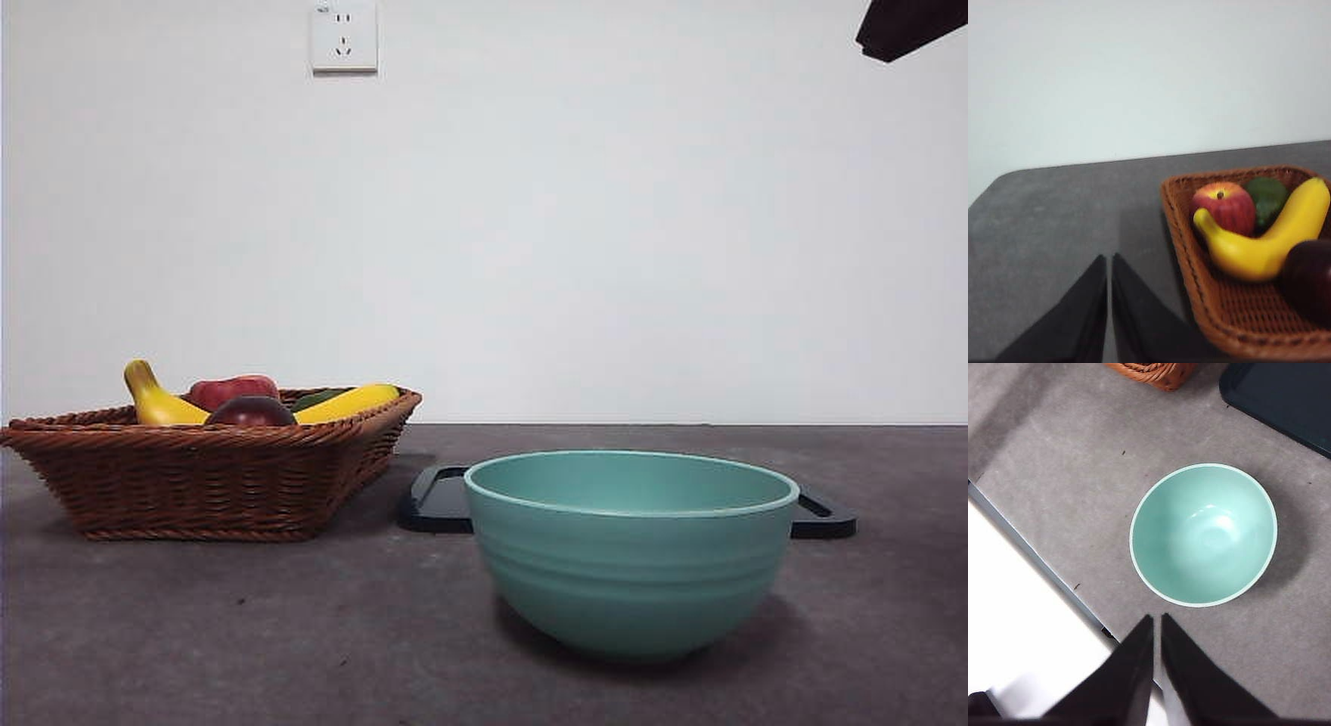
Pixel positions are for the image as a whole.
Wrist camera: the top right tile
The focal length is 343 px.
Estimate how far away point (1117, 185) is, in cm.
62.0
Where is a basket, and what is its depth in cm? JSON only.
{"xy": [1218, 321], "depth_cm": 22.7}
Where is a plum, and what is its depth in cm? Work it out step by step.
Position in the image: (1318, 281)
Opposite edges: (1312, 240), (1312, 321)
Apparent size = 321 - 240 = 81 px
Actual size ≈ 6.4 cm
Distance = focal length * actual size / apparent size = 343 * 6.4 / 81 = 27.1 cm
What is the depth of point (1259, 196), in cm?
39.1
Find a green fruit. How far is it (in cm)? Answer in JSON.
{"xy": [1267, 197], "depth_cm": 38.9}
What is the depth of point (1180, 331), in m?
0.076
